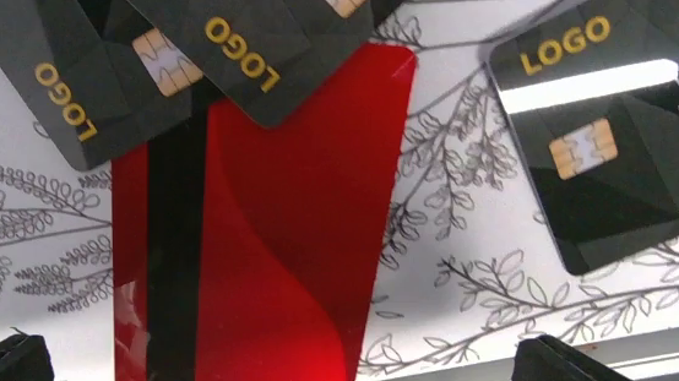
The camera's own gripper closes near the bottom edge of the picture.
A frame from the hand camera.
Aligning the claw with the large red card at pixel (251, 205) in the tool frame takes 0.3 inches to the left and 0.9 inches up.
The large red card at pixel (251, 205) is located 1.2 inches from the end effector's fingertips.
